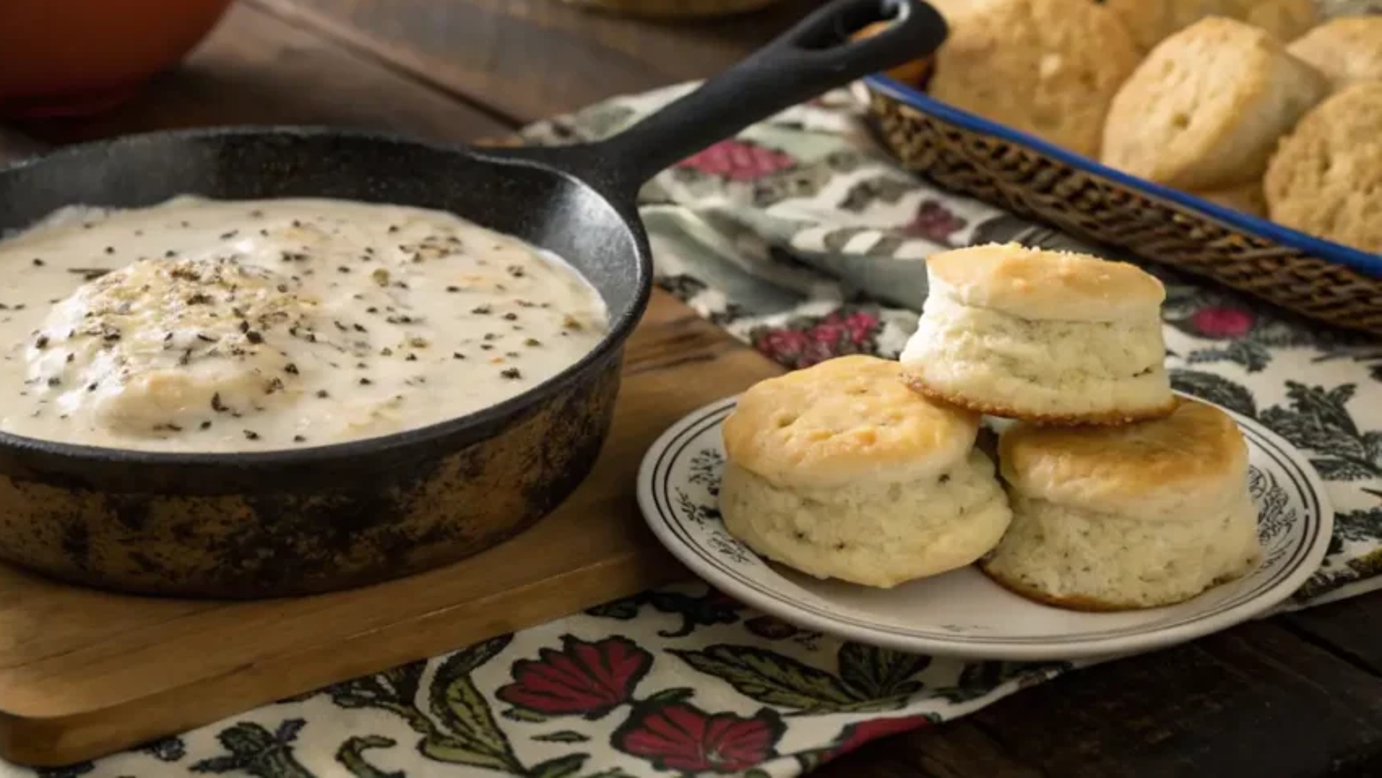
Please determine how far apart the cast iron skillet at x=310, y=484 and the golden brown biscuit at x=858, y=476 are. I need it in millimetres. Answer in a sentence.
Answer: The actual distance between the cast iron skillet at x=310, y=484 and the golden brown biscuit at x=858, y=476 is close to 142 millimetres.
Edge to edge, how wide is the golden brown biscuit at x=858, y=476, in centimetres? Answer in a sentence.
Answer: Measured across, the golden brown biscuit at x=858, y=476 comes to 7.7 centimetres.
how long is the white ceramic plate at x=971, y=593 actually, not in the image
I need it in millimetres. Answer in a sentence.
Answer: The length of the white ceramic plate at x=971, y=593 is about 170 millimetres.
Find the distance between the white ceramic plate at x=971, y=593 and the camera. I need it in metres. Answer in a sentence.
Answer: Seen from the camera, the white ceramic plate at x=971, y=593 lies at a depth of 0.857 metres.
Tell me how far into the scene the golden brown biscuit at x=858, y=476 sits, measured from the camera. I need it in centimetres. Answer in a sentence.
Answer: Measured from the camera, the golden brown biscuit at x=858, y=476 is 83.2 centimetres away.
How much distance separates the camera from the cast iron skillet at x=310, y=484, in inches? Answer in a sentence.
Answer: From the viewpoint of this photo, the cast iron skillet at x=310, y=484 is 32.6 inches away.
